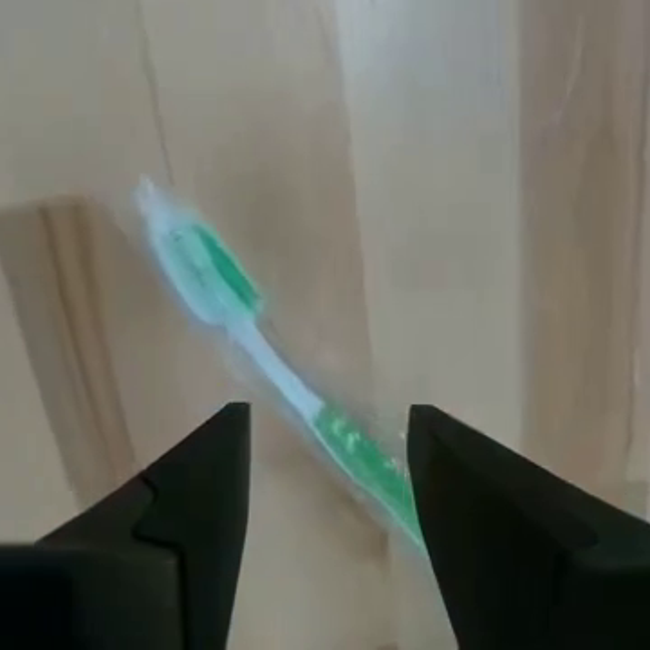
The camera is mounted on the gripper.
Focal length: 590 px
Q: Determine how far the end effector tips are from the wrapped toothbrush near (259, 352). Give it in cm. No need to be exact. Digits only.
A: 5
